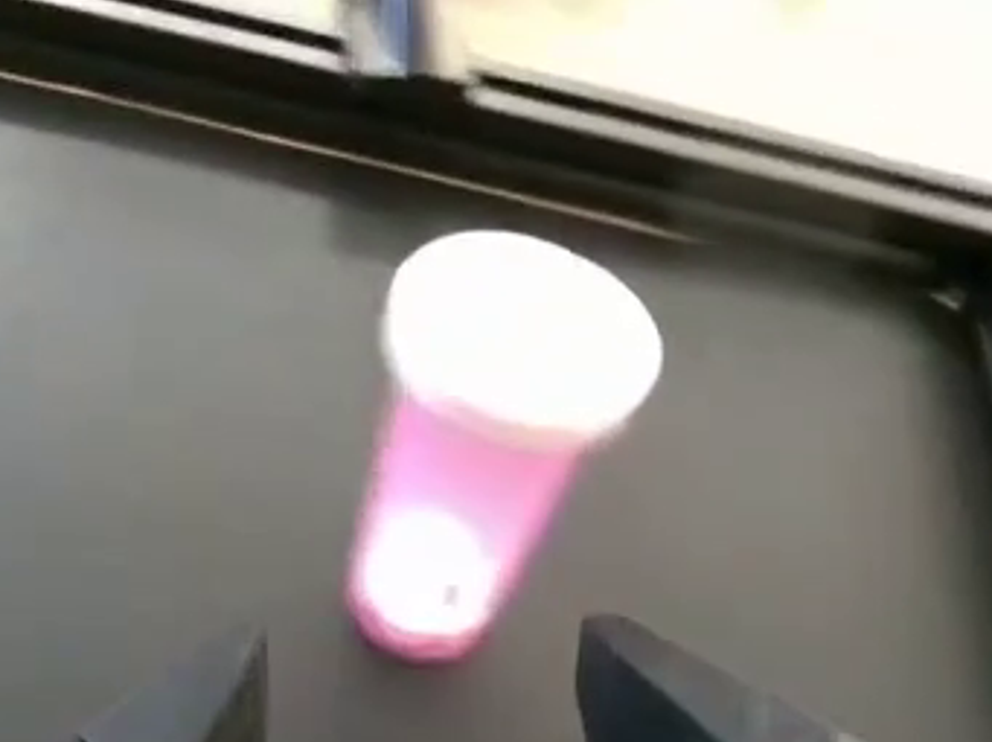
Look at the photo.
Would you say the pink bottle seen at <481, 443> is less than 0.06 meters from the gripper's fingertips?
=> Yes
